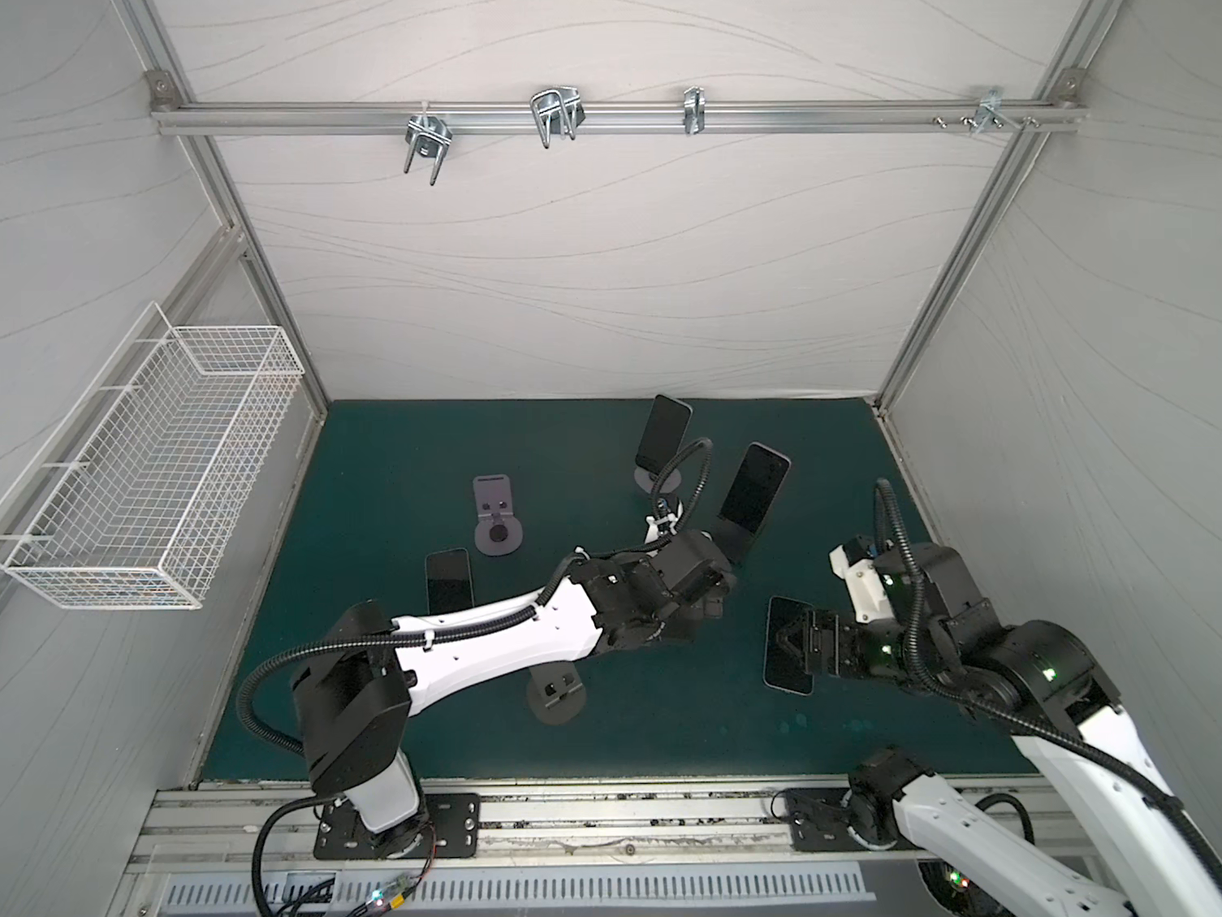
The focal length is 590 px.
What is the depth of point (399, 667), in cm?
44.1
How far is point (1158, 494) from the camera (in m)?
0.691
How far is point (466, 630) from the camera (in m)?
0.468
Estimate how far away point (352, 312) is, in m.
1.094
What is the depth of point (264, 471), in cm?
72.3
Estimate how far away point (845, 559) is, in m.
0.650
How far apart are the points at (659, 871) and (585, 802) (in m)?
0.119
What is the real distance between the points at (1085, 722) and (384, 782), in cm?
57.3
